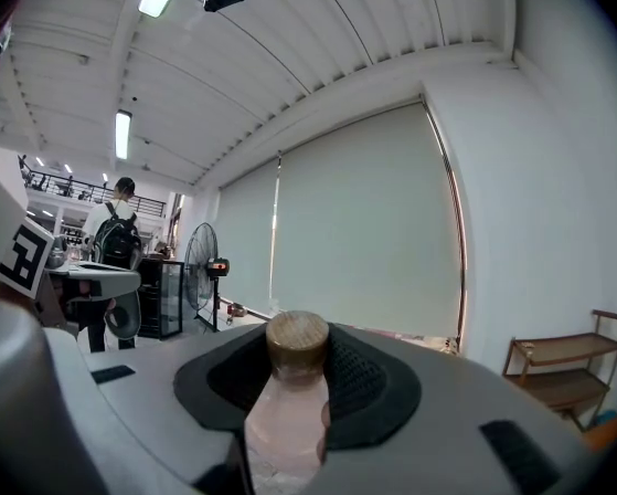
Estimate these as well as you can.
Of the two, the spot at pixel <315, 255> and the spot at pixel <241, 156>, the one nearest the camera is the spot at pixel <315, 255>.
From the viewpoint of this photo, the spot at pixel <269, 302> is 1.9 meters away.
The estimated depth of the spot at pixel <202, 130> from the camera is 1.9 meters.
